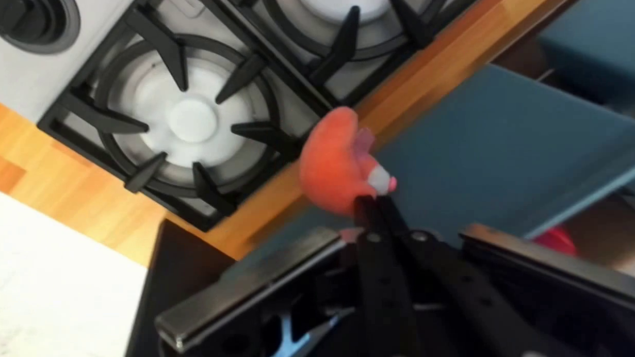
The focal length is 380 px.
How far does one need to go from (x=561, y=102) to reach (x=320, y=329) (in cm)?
14.2

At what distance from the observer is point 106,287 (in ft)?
3.38

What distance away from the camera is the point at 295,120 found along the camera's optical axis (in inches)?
9.84

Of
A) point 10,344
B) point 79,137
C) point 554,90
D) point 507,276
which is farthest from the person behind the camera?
point 10,344

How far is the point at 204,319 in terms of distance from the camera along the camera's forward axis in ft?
0.29

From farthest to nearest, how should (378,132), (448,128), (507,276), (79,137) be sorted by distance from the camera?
(378,132) → (79,137) → (448,128) → (507,276)

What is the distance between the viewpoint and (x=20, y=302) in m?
1.01

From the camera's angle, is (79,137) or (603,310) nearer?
(603,310)

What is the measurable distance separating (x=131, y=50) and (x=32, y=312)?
116.2cm

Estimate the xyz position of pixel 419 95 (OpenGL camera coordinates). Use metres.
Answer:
(0.073, 0.059, -0.272)

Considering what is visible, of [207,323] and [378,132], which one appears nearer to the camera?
[207,323]

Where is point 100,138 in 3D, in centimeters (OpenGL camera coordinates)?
(-13.4, 2.5, -23.4)

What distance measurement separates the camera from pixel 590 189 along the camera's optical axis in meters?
0.13

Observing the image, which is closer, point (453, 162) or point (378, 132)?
point (453, 162)

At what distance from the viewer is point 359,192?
164mm

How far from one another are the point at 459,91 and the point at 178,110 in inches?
6.57

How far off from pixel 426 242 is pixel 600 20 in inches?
5.81

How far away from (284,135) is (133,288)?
1004 millimetres

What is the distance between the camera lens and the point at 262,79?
0.735 ft

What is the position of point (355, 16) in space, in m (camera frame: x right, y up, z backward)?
(0.021, 0.090, -0.212)

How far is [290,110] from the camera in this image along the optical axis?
0.24 m

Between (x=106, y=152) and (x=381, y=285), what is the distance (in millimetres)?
222

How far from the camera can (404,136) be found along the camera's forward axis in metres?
0.23
